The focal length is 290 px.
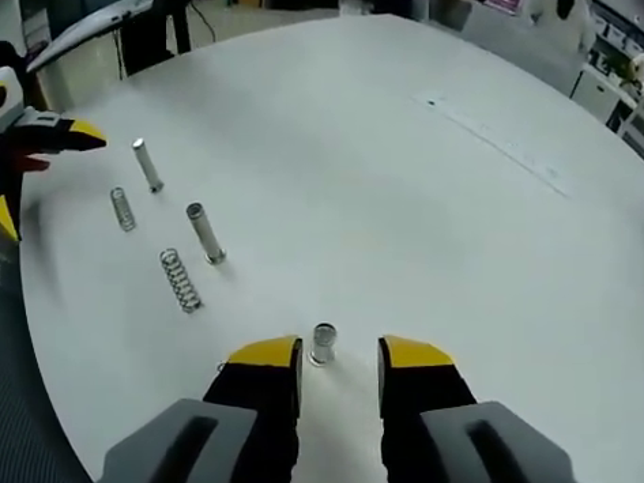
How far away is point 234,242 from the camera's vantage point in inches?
9.00

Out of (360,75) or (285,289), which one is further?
(360,75)

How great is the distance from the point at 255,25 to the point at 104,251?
387.7 cm

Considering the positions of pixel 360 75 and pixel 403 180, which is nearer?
pixel 403 180

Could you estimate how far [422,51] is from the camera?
567mm

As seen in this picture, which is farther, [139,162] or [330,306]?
[139,162]

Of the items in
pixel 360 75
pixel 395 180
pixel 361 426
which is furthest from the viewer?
pixel 360 75

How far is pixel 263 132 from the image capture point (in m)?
0.319

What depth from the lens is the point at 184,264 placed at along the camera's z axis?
21.3cm

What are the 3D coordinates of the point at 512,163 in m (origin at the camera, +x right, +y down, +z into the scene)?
(0.260, -0.100, 0.320)

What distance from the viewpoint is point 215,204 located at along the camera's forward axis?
25.0cm

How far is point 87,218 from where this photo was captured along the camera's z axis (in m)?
0.232

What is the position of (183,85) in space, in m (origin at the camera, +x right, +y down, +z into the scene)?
(-0.241, -0.262, 0.399)

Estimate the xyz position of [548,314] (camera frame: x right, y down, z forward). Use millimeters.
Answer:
(202, 72, 196)

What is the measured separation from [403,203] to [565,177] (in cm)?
30.8

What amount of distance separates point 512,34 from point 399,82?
0.766 m

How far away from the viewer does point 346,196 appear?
264mm

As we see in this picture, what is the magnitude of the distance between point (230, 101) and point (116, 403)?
38.8 cm

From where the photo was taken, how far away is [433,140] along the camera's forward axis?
33.0 centimetres

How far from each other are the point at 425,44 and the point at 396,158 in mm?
573

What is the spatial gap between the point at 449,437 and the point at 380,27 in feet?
3.063

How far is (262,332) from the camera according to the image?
7.38 inches

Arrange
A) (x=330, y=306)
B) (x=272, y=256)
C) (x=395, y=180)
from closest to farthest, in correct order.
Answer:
(x=330, y=306) < (x=272, y=256) < (x=395, y=180)
